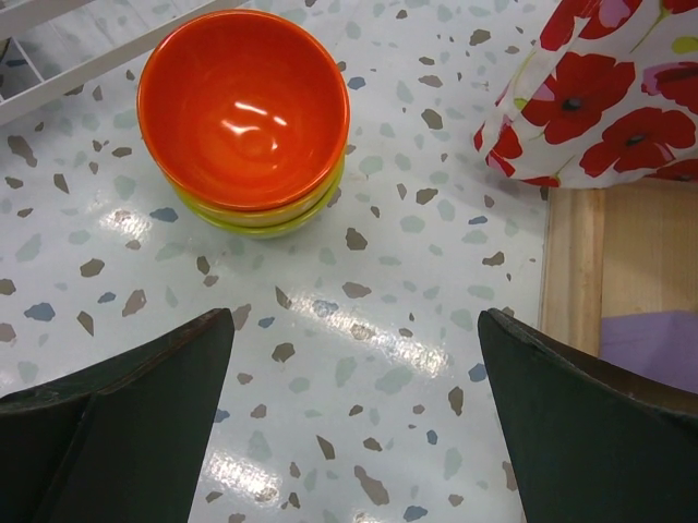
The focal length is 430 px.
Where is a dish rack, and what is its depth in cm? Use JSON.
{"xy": [67, 43], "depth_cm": 33.6}
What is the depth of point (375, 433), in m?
0.291
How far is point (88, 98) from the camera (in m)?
0.327
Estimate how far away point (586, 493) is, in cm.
8.1
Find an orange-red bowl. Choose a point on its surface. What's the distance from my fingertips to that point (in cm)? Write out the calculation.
Where the fingertips would meet: at (353, 319), depth ≈ 14.9 cm
Orange-red bowl: at (243, 98), depth ≈ 25.5 cm
Forward = object depth - fingertip depth = 25.5 - 14.9 = 10.6 cm
Right of the fingertips ≈ -6.7 cm
Down from the fingertips ≈ -11.9 cm
Distance = √(forward² + right² + down²) = √(10.6² + (-6.7)² + (-11.9)²) = 17.3 cm
